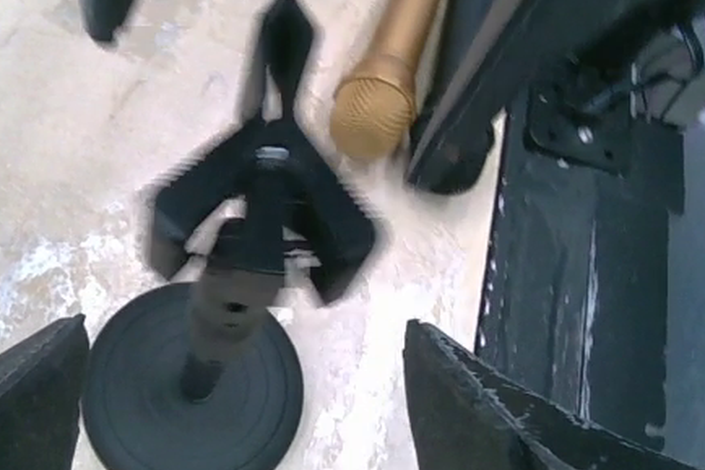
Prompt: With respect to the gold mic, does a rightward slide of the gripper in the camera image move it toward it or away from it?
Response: toward it

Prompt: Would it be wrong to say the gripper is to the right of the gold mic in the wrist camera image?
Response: yes

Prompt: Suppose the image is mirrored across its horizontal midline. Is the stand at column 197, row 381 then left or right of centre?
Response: left

